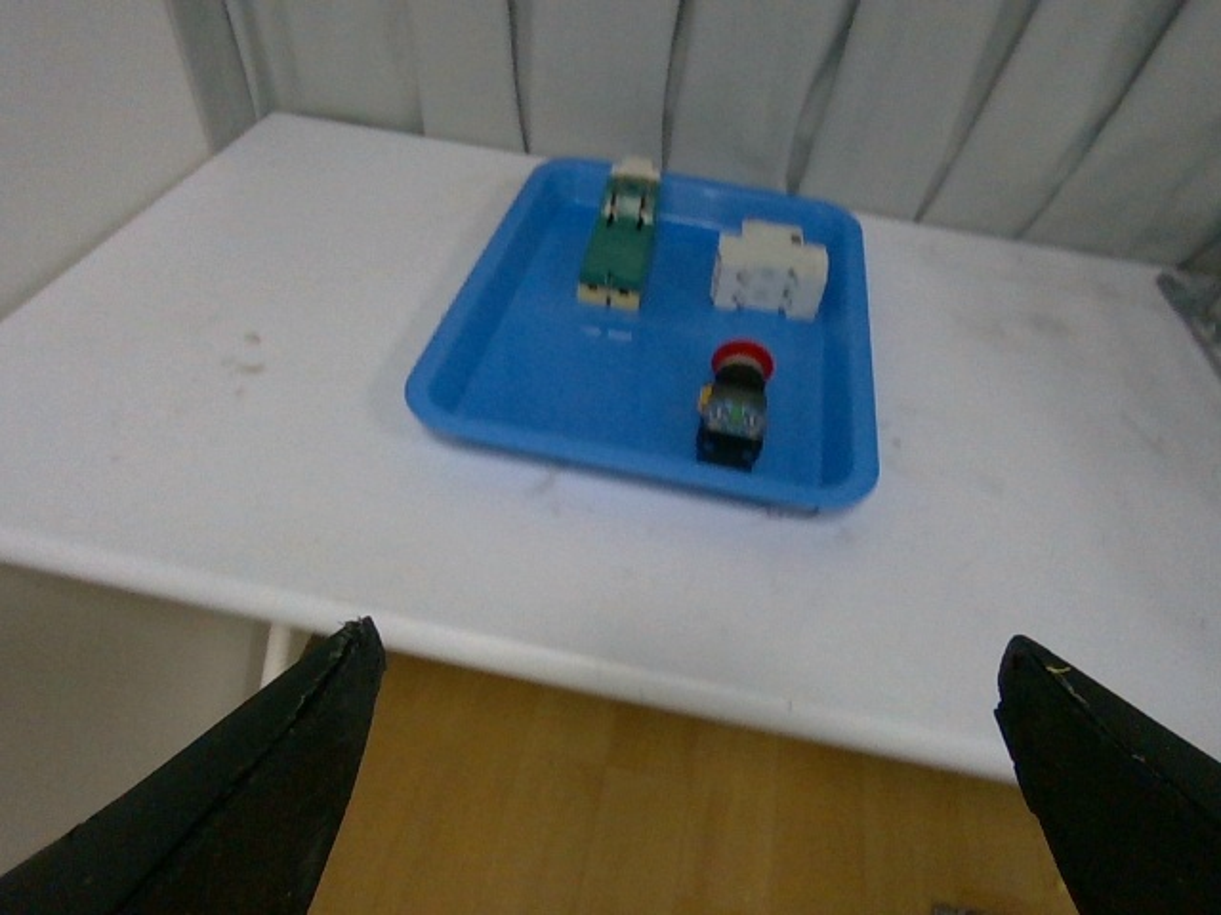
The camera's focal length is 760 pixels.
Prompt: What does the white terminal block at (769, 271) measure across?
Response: 7.4 centimetres wide.

